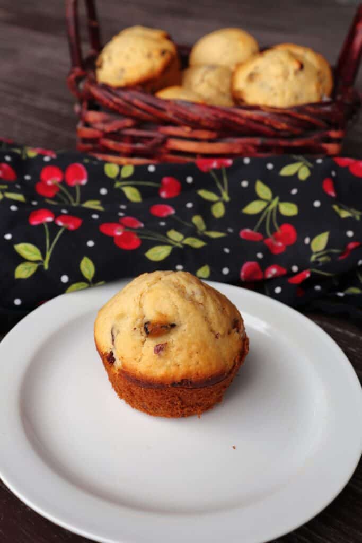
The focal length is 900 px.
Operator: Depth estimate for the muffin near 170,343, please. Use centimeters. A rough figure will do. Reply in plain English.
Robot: Approximately 42 centimetres.
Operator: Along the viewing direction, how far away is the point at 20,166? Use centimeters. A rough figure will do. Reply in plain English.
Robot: Close to 57 centimetres.
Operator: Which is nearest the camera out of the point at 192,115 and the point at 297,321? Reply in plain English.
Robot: The nearer one is the point at 297,321.
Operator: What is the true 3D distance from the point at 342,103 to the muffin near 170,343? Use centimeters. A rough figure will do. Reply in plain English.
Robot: My estimate is 25 centimetres.
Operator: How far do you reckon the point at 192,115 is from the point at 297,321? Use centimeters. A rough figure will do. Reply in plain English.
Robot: The distance is about 16 centimetres.
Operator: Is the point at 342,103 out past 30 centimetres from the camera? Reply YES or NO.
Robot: YES
